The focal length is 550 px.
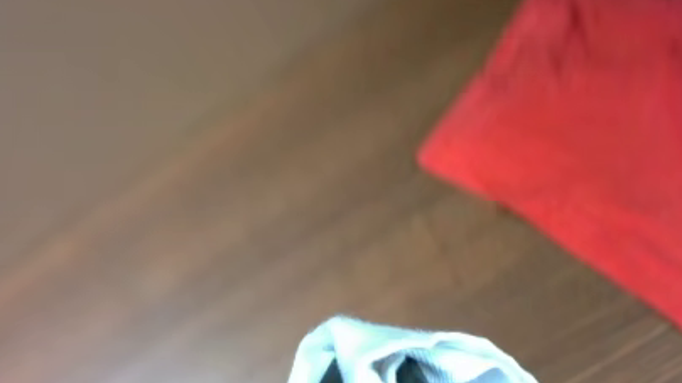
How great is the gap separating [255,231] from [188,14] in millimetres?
256

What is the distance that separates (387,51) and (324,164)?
0.162 meters

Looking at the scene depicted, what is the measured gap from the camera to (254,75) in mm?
722

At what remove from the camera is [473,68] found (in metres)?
0.618

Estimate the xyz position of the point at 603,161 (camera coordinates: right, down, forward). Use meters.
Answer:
(0.261, -0.030, 0.523)

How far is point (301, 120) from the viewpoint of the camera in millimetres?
690

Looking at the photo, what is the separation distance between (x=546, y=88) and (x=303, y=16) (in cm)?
30.7

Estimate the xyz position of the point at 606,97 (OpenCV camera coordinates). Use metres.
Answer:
(0.273, -0.097, 0.539)

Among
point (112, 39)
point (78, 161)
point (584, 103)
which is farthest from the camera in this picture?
point (78, 161)

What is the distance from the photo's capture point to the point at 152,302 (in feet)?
2.253

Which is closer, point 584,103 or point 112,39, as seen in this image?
point 584,103

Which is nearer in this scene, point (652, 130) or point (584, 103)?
point (652, 130)

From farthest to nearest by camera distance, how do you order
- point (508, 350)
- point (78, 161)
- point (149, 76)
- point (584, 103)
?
point (78, 161)
point (149, 76)
point (584, 103)
point (508, 350)

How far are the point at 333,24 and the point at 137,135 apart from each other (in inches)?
11.39

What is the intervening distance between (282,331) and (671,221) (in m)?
0.405

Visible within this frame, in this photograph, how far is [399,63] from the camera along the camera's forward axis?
66.2 centimetres

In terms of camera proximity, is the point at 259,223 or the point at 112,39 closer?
the point at 112,39

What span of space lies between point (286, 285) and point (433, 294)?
169 mm

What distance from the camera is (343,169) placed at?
642 mm

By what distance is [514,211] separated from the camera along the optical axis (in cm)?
54.5

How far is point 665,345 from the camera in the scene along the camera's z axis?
0.453 meters

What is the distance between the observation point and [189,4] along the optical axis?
0.596 metres

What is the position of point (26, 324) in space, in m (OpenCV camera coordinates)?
(-0.413, 0.176, 0.756)
